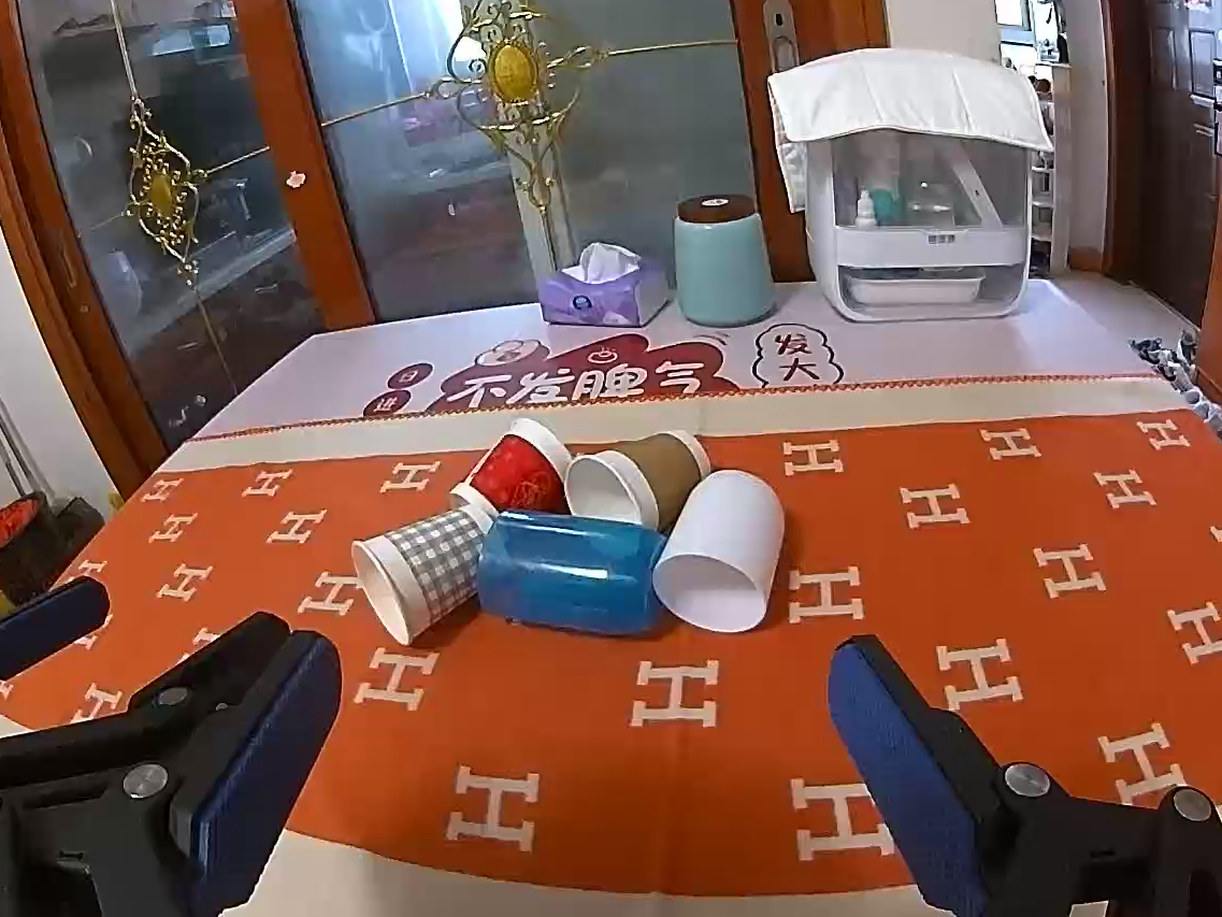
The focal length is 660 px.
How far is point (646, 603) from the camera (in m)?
0.47
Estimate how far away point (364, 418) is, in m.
0.89
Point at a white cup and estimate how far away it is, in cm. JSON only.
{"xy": [714, 576], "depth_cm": 45.2}
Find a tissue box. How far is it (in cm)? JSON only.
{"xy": [630, 300], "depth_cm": 96.8}
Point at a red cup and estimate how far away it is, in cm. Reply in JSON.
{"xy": [522, 474], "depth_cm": 58.3}
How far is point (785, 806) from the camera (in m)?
0.35
